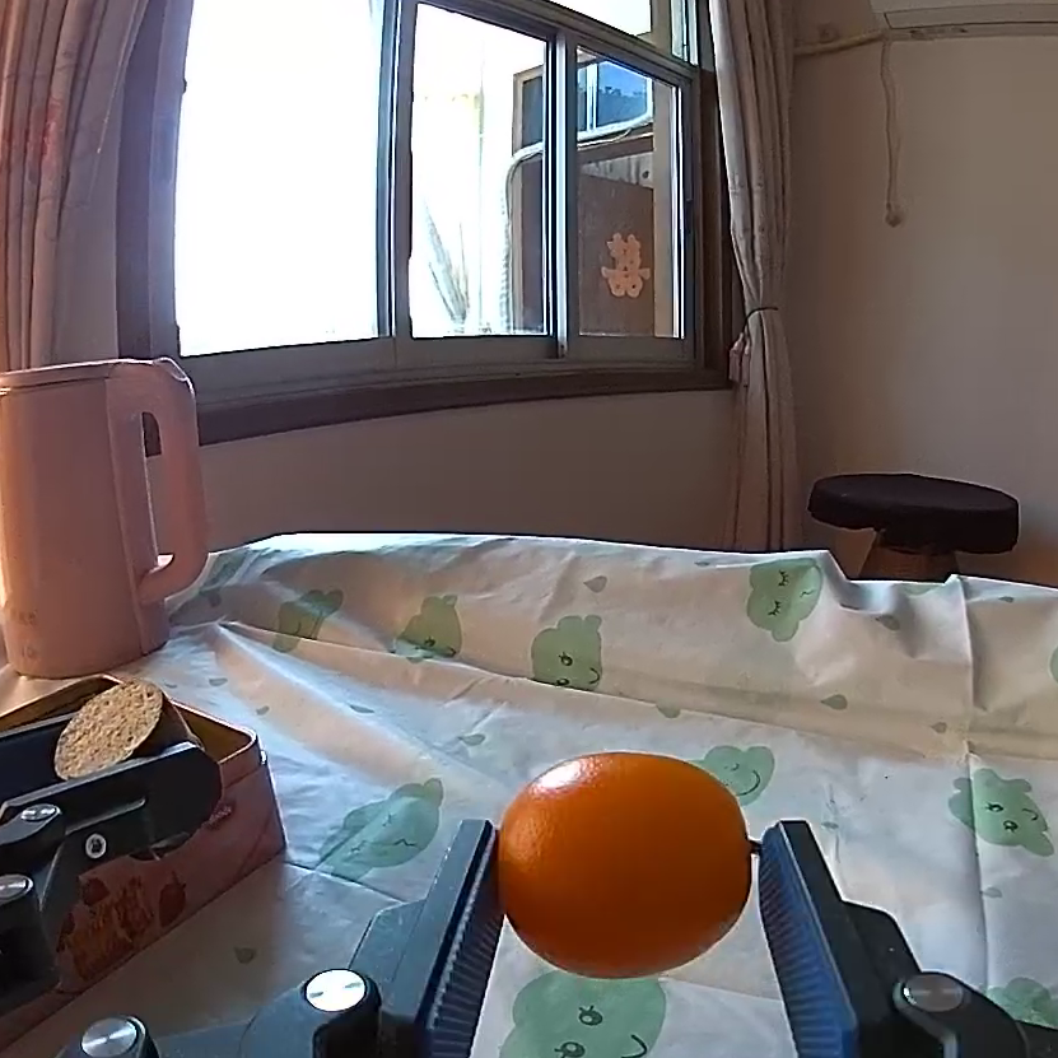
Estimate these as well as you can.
- Counting pixel columns from the left edge, does the orange at (620, 854) sit in a higher-numbered column than the pink kettle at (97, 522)?
= yes
- Suppose scene points in front of the lens get negative z values. Which object's z is the minimum of the two, the orange at (620, 854) or the pink kettle?
= the pink kettle
- Would a student be correct in claiming the camera is closer to the orange at (620, 854) than to the pink kettle?
= yes
- Suppose a pointer is wrongly resting on the orange at (620, 854) instead of the pink kettle. To fix it, should it slide right or left in the picture?
= left
